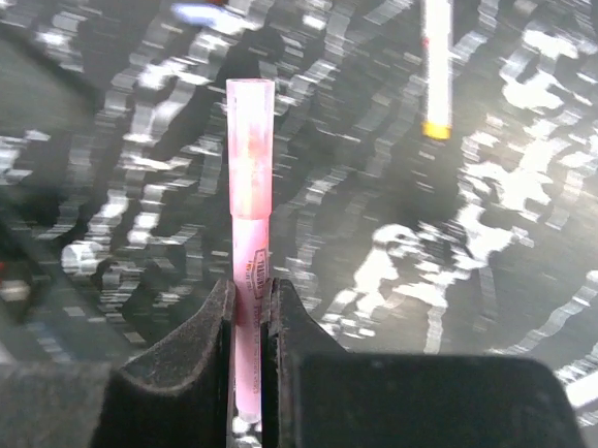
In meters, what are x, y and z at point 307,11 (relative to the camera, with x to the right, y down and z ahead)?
(0.005, -0.139, 0.297)

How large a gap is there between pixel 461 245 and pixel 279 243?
0.393 feet

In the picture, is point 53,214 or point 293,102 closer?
point 293,102

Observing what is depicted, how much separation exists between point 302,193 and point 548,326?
170mm

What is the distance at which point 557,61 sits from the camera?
9.85 inches

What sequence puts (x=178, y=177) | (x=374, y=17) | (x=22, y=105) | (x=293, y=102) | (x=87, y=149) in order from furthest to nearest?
(x=87, y=149)
(x=178, y=177)
(x=293, y=102)
(x=374, y=17)
(x=22, y=105)

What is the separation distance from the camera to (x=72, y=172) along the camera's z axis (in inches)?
15.06

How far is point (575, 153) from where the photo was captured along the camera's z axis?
0.821ft

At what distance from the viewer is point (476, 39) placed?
0.263 metres

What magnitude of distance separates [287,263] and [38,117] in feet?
0.619

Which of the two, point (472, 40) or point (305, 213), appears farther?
point (305, 213)

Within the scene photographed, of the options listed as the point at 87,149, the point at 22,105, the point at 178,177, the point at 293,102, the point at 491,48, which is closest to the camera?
the point at 22,105

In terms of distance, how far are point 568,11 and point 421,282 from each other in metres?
0.169

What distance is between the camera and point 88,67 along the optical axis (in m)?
0.367

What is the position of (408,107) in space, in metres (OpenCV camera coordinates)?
(0.067, -0.071, 0.280)

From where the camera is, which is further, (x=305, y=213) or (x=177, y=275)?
(x=177, y=275)

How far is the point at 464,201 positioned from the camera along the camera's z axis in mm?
272

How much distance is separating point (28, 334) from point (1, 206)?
12.8 centimetres

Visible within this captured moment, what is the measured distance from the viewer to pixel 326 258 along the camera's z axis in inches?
12.04

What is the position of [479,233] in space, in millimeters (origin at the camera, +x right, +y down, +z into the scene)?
(107, 6, 270)

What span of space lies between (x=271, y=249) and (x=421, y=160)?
0.118 meters

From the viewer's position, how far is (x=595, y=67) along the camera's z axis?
24.4cm

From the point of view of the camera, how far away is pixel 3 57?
0.517ft
